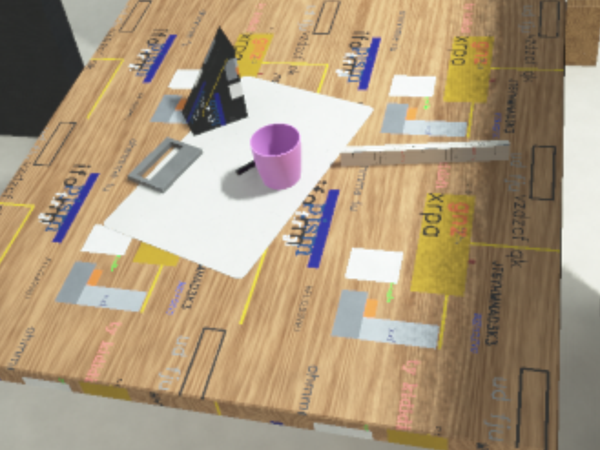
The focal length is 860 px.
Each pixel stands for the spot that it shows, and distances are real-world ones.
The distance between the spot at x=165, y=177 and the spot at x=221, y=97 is 132mm.
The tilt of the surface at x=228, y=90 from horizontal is 90 deg.
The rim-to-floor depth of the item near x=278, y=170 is 52mm.
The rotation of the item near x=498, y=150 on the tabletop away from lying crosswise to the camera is 4 deg.
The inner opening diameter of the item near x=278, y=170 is 58mm.
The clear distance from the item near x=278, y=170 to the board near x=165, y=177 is 92mm.
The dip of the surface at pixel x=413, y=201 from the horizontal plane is 0 deg.
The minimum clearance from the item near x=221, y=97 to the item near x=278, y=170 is 102mm.
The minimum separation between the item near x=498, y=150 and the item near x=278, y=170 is 46mm.
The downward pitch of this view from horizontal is 46 deg.
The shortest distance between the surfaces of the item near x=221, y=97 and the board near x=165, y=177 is 22mm.
